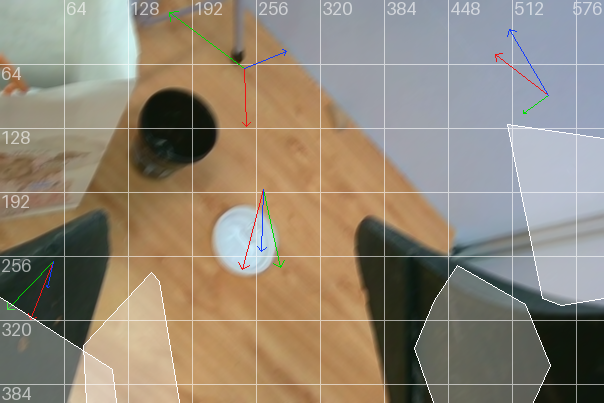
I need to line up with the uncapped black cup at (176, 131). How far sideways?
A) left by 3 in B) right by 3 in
A)
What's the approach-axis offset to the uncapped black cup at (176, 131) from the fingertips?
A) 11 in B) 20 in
A)
